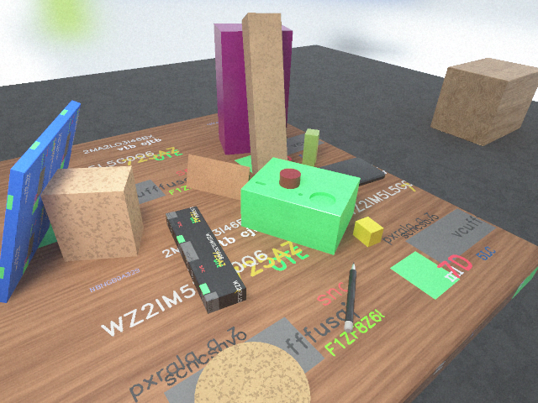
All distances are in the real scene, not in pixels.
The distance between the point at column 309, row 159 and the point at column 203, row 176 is 18.6 cm.
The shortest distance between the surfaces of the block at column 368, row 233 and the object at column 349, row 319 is 4.0 cm.
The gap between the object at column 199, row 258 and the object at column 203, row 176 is 6.2 cm.
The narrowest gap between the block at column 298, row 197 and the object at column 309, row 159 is 9.9 cm.
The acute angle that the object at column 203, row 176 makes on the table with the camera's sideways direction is 21 degrees.
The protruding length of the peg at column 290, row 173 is 1.5 cm.
